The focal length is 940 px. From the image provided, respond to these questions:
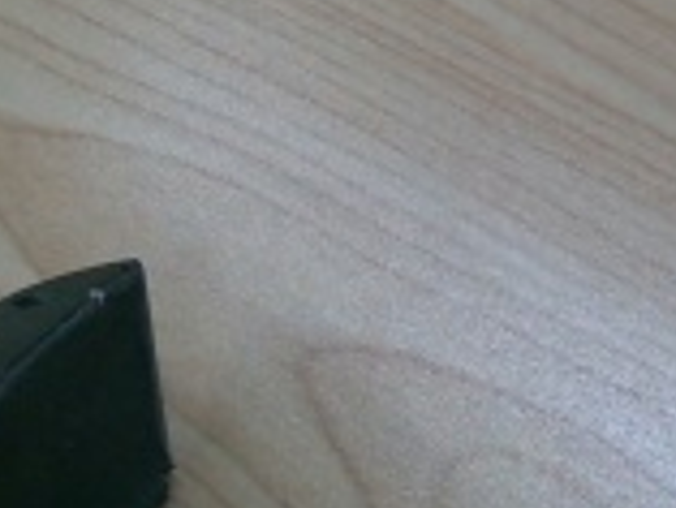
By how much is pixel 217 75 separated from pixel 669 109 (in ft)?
0.187

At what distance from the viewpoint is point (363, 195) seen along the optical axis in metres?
0.112

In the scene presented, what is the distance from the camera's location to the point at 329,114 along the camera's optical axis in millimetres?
118

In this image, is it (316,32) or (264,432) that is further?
(316,32)

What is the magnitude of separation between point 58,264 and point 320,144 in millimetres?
33

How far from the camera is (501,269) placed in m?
0.105

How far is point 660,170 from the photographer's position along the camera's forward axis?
0.106 meters

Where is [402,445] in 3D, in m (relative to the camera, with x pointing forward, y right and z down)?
(0.098, 0.007, 0.020)

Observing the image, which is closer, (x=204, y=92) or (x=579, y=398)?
(x=579, y=398)

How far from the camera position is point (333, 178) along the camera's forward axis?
0.114 m

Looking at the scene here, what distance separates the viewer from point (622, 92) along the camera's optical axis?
112 millimetres

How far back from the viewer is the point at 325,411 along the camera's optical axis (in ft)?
0.333

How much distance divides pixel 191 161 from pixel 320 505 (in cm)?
4.5

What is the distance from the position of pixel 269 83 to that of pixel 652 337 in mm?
57

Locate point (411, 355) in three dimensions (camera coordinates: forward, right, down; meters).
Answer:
(0.102, 0.008, 0.011)

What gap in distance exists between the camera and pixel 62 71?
0.421 feet

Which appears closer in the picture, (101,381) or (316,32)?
(101,381)

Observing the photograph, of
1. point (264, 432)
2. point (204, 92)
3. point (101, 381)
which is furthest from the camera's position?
point (204, 92)

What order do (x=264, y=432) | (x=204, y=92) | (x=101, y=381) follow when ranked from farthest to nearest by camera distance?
(x=204, y=92) > (x=264, y=432) > (x=101, y=381)

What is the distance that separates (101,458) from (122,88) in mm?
60

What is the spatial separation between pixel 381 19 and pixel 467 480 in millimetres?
61

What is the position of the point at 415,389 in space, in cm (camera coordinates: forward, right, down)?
(10.1, 0.9, 1.4)

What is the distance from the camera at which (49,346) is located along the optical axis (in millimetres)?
73
